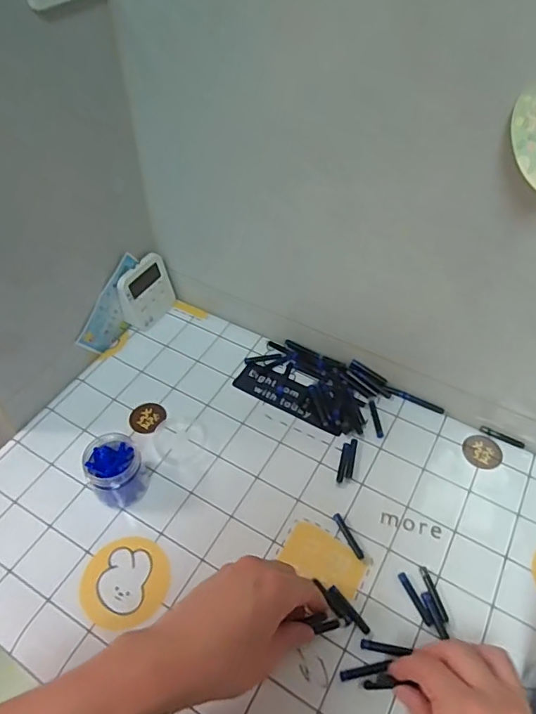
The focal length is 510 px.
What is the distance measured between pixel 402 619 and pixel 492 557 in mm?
110

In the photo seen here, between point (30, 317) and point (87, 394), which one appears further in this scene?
point (30, 317)

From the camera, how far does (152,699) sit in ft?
1.02

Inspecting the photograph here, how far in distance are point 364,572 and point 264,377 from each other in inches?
9.67

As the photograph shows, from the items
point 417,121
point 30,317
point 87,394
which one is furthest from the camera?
point 30,317

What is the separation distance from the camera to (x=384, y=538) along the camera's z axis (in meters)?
0.49

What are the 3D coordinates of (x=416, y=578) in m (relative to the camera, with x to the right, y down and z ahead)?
(0.134, 0.200, 0.464)

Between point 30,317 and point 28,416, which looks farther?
point 30,317

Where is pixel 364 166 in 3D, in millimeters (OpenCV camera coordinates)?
(86, -171, 458)

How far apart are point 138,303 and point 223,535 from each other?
310 millimetres

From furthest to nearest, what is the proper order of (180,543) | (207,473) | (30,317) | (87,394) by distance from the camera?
(30,317) → (87,394) → (207,473) → (180,543)

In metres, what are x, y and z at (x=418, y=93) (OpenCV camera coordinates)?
(0.118, -0.206, 0.400)

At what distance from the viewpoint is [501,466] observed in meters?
0.54

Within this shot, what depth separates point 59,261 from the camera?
0.68 meters

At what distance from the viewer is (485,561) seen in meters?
0.48

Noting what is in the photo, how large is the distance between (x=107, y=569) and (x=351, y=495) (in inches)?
9.50

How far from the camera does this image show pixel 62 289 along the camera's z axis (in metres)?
0.68

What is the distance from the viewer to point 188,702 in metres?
0.32

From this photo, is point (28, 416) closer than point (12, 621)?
No

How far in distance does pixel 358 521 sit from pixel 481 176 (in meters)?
0.33

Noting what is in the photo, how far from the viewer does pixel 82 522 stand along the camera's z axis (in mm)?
491

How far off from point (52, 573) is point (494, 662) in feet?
1.21

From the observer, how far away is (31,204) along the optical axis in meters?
0.64
